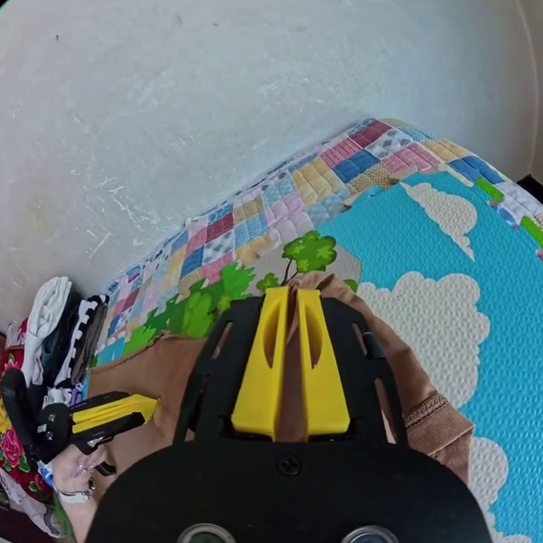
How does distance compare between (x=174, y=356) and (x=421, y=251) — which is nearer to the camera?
(x=421, y=251)

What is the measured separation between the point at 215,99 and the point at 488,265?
672 millimetres

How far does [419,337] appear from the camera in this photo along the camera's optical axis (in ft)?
0.618

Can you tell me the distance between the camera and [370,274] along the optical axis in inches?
10.44

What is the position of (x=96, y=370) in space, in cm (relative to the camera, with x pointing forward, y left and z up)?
(61.0, 62.6, -32.8)

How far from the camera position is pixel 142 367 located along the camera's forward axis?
441mm

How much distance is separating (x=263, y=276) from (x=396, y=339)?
240mm

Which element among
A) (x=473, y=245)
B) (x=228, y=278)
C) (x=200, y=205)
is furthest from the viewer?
(x=200, y=205)

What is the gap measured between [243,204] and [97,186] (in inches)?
20.11

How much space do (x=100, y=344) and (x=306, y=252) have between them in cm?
86.0

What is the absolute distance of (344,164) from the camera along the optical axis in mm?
463

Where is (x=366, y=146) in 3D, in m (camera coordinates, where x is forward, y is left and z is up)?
(0.456, -0.214, 0.297)

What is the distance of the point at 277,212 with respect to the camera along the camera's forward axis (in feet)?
1.687

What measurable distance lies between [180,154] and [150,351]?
0.538 metres

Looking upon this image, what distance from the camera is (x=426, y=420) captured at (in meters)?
0.122

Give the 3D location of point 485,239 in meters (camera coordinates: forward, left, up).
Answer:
(0.190, -0.251, 0.044)

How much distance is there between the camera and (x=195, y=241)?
64.4 cm

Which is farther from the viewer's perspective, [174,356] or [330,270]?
[174,356]

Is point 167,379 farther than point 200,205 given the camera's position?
No

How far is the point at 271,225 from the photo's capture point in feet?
1.636

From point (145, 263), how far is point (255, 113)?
686 millimetres

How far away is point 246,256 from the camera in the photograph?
1.515 ft

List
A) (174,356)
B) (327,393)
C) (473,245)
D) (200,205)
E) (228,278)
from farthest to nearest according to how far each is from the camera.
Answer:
1. (200,205)
2. (228,278)
3. (174,356)
4. (473,245)
5. (327,393)
